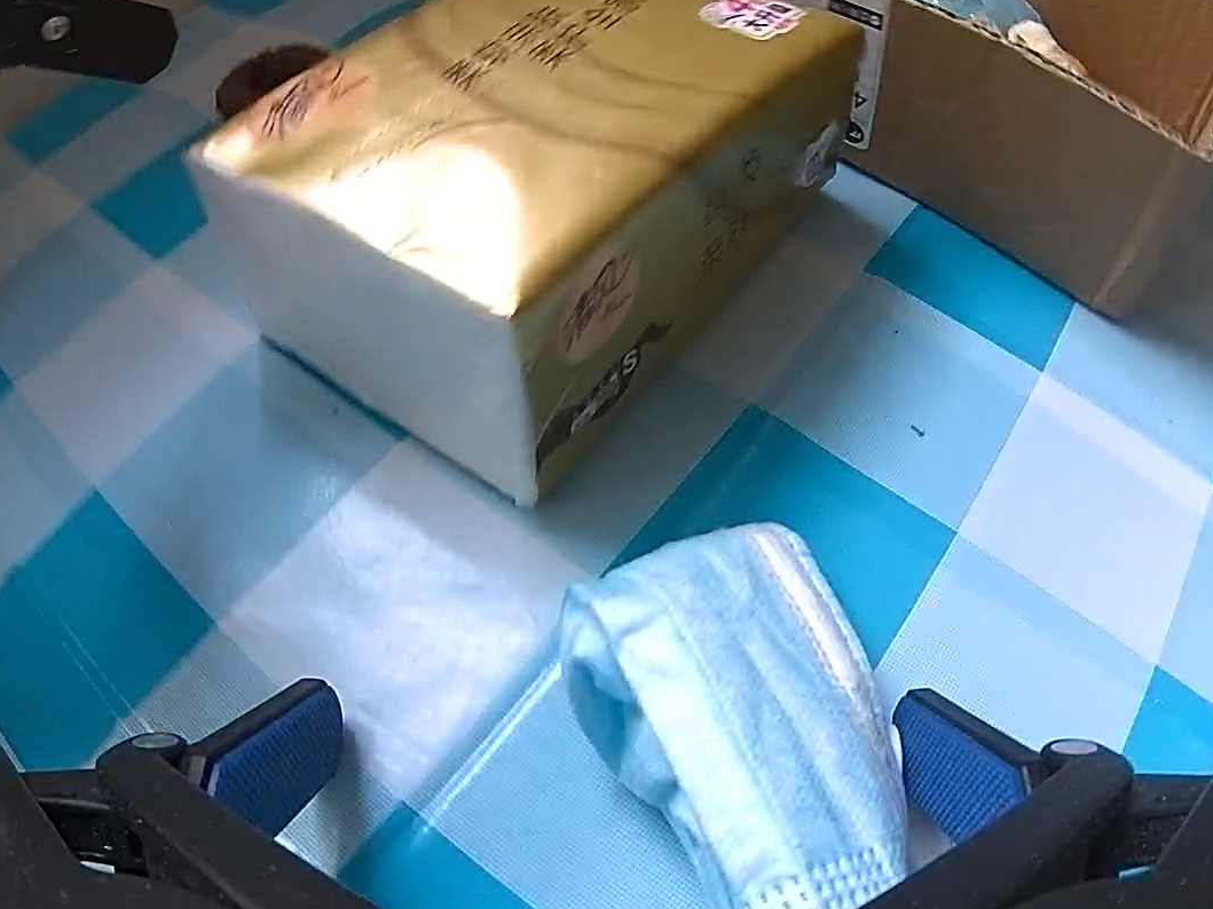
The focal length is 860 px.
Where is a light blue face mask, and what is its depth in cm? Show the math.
Position in the image: (715, 669)
Edges: (641, 796), (869, 671)
Span in pixels = √((869 - 641)² + (796 - 671)²) = 260 px
Physical span ≈ 3.9 cm
Depth = focal length · physical span / span in pixels = 860 · 3.9 / 260 = 12.9 cm
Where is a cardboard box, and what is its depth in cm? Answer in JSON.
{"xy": [1071, 172], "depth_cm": 18.5}
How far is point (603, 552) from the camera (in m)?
0.173
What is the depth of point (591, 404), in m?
0.169
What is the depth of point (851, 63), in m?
0.187
